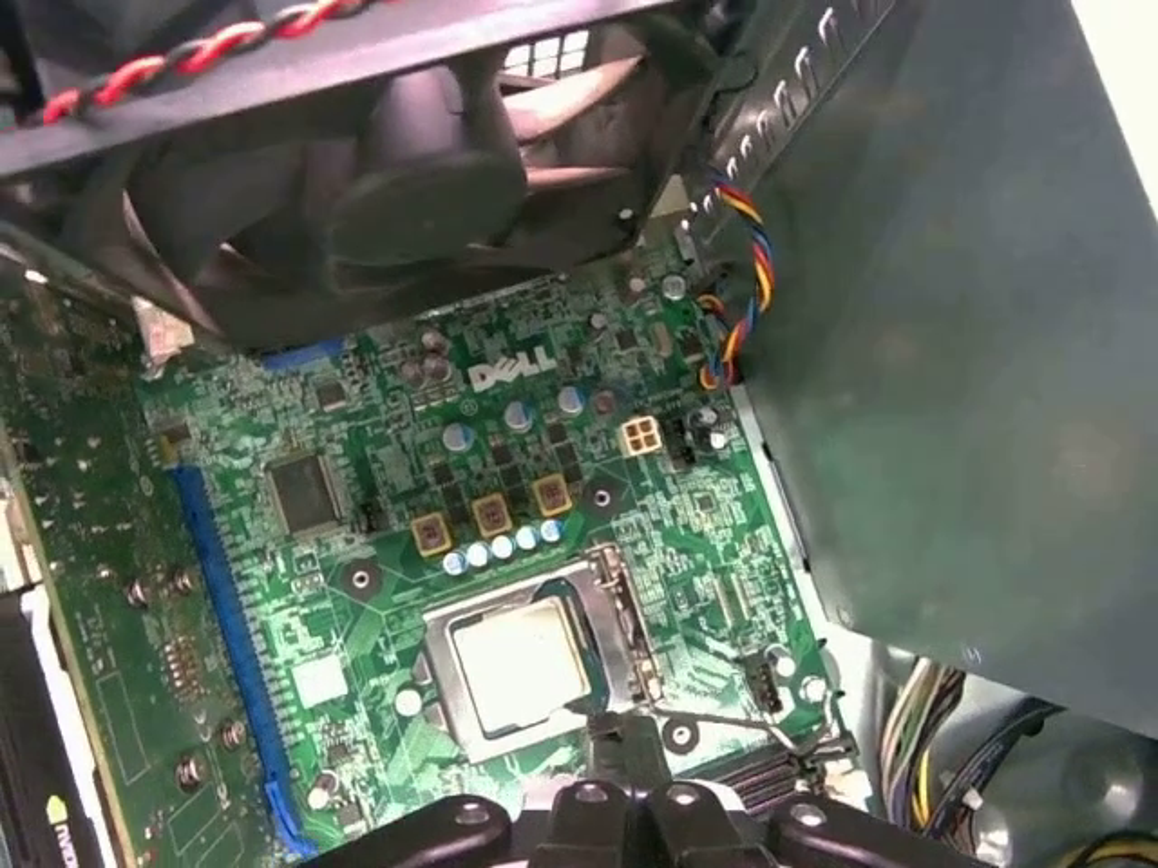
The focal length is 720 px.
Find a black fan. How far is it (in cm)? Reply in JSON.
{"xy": [418, 181], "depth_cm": 10.9}
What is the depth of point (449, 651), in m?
0.206
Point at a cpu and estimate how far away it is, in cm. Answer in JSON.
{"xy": [522, 664], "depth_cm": 20.7}
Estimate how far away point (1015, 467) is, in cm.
12.6
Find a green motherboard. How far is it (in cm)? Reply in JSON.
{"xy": [364, 545], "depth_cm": 21.1}
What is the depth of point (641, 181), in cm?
14.5
